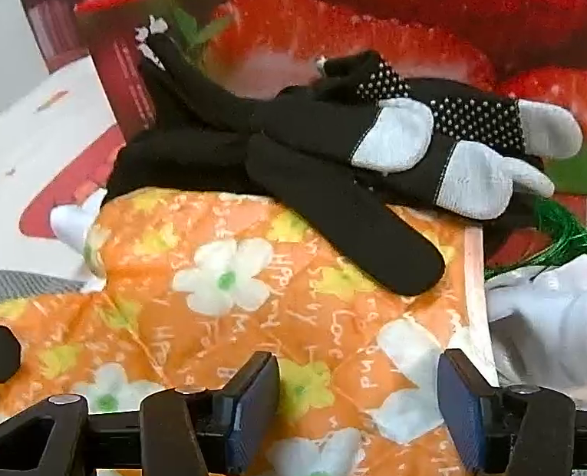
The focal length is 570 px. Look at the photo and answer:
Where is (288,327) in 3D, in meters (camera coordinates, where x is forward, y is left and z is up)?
(0.184, 0.002, -0.029)

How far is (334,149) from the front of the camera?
21.5 cm

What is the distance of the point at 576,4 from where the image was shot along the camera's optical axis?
209mm

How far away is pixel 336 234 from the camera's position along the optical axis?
0.663 feet

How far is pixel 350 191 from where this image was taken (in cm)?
20.8

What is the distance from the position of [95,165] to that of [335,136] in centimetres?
28.8

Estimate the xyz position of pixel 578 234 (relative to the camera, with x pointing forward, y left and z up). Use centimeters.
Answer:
(23.6, -12.7, 0.1)

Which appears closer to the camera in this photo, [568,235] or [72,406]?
[72,406]

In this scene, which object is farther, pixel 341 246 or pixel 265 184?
pixel 265 184

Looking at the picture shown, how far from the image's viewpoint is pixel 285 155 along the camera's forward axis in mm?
228

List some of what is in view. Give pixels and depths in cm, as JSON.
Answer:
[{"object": "red strawberry box", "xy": [407, 23], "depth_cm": 25.0}, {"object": "rolled white cloth", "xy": [568, 322], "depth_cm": 16.2}, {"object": "orange flowered cloth", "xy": [246, 298], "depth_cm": 19.3}]

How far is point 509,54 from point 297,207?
0.122 metres

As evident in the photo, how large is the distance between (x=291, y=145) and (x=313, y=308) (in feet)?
0.237

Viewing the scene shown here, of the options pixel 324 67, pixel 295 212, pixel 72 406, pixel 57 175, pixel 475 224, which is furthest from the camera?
pixel 57 175

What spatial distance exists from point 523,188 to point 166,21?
217mm

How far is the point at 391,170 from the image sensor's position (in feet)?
0.666

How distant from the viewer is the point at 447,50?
9.85 inches

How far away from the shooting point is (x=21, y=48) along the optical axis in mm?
1189
